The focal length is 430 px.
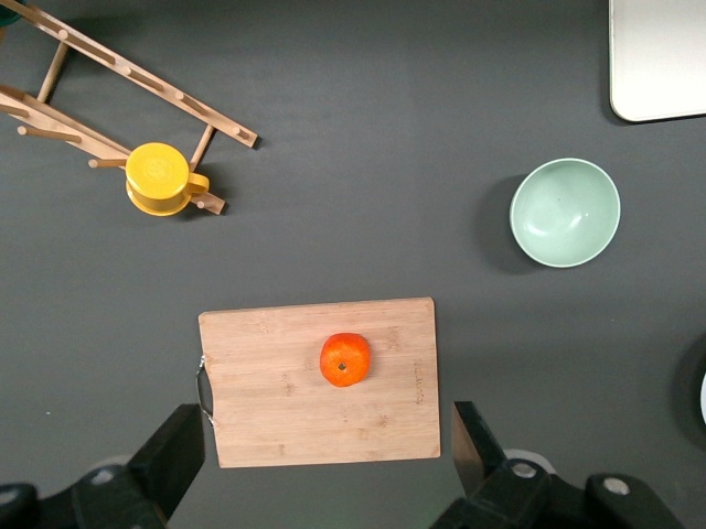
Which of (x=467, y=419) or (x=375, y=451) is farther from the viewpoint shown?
(x=375, y=451)

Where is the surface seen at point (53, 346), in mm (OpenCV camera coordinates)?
(-449, 115, 627)

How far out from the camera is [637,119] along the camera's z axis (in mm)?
551

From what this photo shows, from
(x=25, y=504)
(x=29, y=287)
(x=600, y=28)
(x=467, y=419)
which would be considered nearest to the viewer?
(x=25, y=504)

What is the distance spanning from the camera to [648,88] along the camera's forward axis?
1.789 feet

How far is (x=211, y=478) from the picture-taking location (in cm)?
65.2

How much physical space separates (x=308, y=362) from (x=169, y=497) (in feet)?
1.600

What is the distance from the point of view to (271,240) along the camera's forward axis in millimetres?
595

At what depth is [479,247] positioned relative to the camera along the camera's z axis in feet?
1.928

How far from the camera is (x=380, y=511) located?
2.141 ft

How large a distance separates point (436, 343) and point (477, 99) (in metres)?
0.335

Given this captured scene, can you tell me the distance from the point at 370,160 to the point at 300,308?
22.3cm

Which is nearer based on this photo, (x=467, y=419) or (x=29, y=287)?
(x=467, y=419)

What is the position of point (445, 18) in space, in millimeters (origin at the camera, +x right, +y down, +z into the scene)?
(114, -323, 545)

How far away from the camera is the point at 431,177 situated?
576 millimetres

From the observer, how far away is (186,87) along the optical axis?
1.859 ft

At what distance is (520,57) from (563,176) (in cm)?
16.4

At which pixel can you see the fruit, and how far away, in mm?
(345,359), 544 mm
